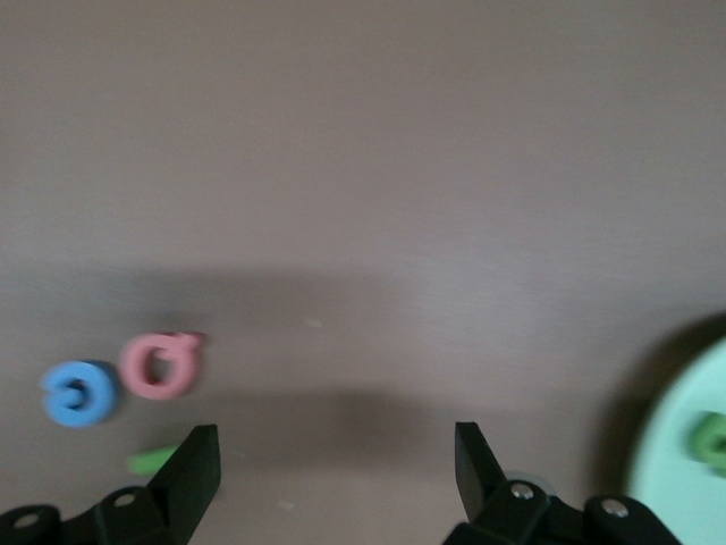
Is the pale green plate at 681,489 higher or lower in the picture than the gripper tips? lower
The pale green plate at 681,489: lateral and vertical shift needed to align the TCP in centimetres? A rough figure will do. 16 centimeters to the right, then 5 centimeters down
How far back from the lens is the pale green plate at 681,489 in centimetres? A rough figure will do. 21 centimeters
